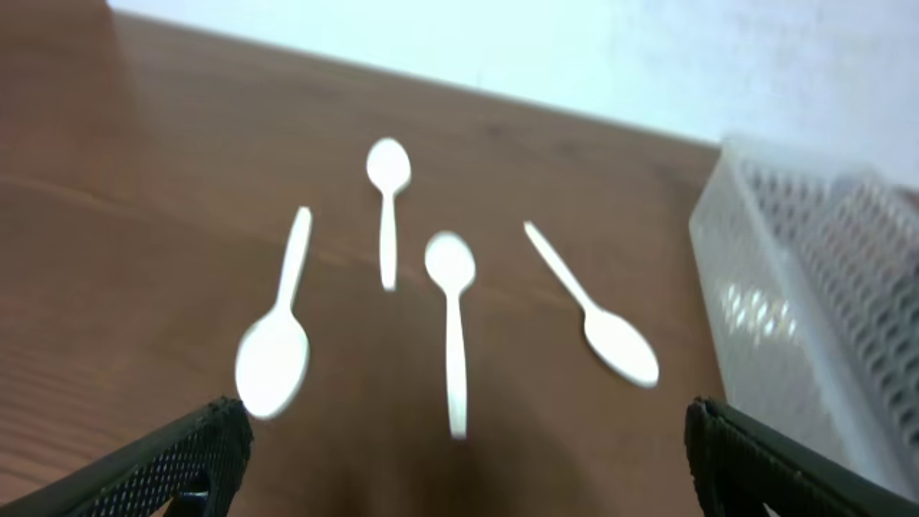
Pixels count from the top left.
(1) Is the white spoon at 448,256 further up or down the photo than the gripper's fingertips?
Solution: up
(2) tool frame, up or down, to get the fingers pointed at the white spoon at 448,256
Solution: down
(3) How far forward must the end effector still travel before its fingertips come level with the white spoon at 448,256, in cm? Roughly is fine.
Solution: around 25 centimetres
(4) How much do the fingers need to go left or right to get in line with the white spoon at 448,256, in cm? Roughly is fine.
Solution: 1 centimetre to the left
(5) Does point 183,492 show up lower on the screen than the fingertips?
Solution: yes
